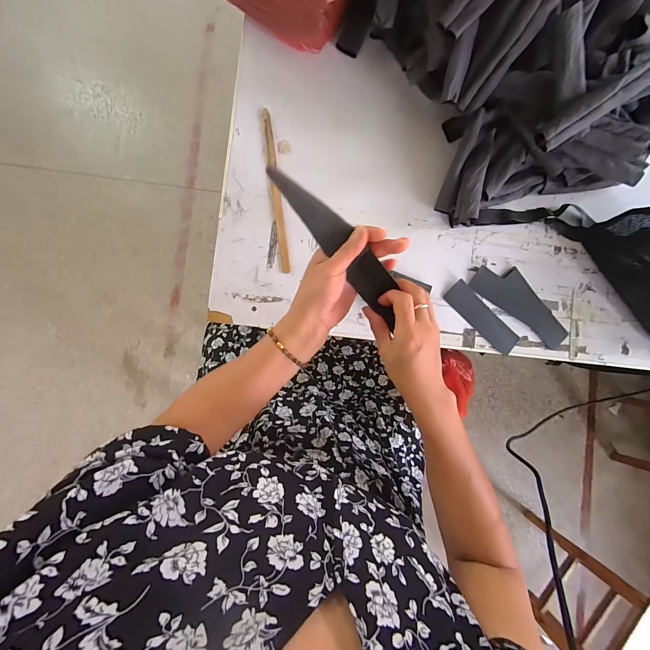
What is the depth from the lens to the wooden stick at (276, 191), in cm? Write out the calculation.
Opposite edges: (264, 107), (286, 273)
Real size across the view ≈ 27.2 cm
Size in the image = √((286 − 264)² + (273 − 107)²) = 167 px
Focal length ≈ 300 px
Depth = focal length × real size / size in the image = 300 × 27.2 / 167 = 48.9 cm
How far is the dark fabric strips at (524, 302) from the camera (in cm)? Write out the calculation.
Opposite edges: (479, 268), (567, 335)
Real size across the view ≈ 19.0 cm
Size in the image = √((567 − 479)² + (335 − 268)²) = 111 px
Depth = focal length × real size / size in the image = 300 × 19.0 / 111 = 51.4 cm
